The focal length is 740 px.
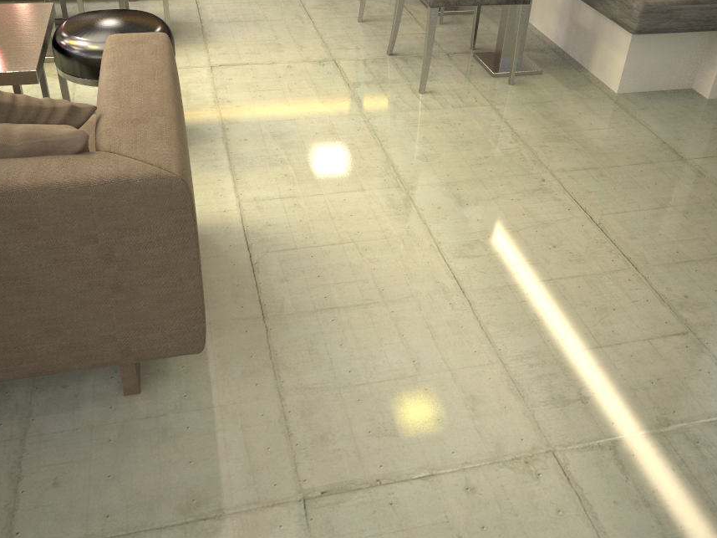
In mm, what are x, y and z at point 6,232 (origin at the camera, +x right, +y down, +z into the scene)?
(-677, -71, 1423)

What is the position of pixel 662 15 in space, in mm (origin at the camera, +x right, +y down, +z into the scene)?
(1273, -1060, 3018)

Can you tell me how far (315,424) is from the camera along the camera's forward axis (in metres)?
1.78

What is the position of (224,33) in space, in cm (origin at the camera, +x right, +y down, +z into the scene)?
(-69, -120, 371)

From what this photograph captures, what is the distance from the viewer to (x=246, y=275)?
2196 mm

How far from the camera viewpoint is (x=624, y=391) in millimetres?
1902

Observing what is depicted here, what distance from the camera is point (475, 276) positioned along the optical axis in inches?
88.3

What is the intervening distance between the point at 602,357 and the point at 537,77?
187cm

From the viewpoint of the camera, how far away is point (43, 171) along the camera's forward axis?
1.43 metres

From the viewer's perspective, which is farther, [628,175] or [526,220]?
[628,175]

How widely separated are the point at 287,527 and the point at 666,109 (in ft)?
8.47

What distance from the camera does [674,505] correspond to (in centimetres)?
165

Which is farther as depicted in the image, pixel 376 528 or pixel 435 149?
pixel 435 149

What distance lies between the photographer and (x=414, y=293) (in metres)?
2.17

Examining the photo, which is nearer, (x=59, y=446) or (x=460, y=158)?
(x=59, y=446)

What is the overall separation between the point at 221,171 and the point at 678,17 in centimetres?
202

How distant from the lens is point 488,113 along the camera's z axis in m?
3.13

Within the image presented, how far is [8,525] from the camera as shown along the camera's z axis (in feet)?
5.05

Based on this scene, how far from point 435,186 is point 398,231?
33 cm

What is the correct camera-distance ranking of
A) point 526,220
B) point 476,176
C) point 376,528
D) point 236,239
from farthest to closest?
point 476,176, point 526,220, point 236,239, point 376,528

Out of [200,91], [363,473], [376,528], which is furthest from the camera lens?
[200,91]

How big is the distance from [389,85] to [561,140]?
820mm

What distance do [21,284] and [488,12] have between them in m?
3.37
